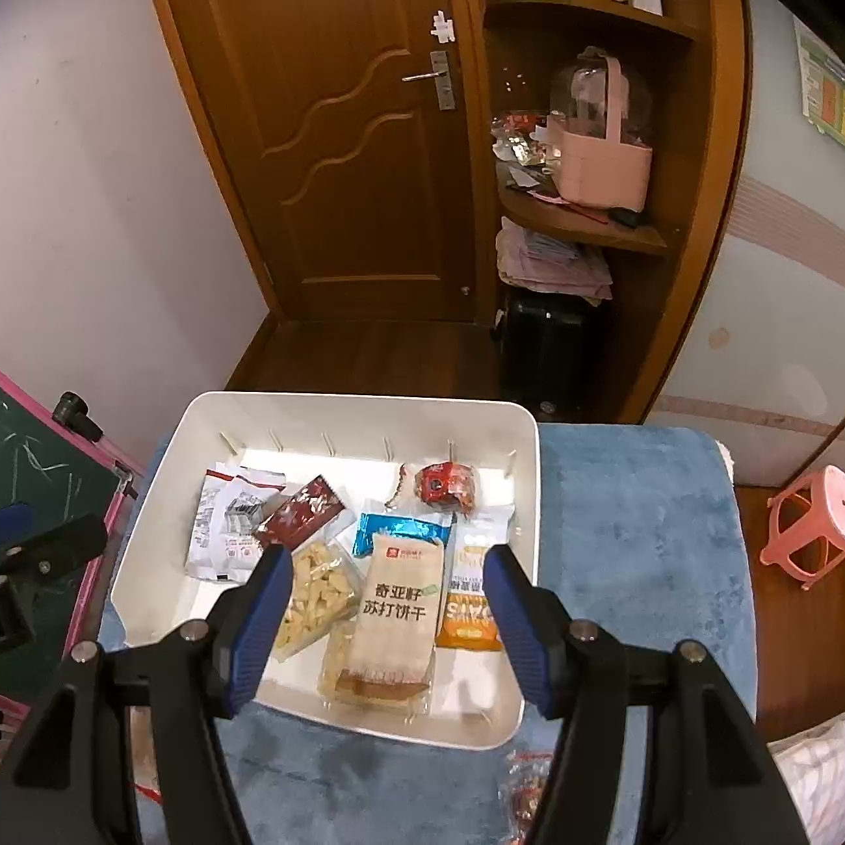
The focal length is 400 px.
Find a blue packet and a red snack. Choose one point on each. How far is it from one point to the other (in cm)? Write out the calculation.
Blue packet: at (396, 530), depth ≈ 32.3 cm
Red snack: at (445, 488), depth ≈ 32.3 cm
Difference across the image ≈ 5.3 cm
Depth difference = 32.3 - 32.3 = 0.0 cm
Total distance = √(difference across the image² + depth difference²) = √(5.3² + 0.0²) = 5.3 cm
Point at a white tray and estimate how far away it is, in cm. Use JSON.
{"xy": [530, 520], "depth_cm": 25.9}
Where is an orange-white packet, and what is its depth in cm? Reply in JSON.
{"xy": [471, 605], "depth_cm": 28.1}
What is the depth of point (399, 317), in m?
1.523
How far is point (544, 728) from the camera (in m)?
0.232
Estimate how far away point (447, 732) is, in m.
0.208
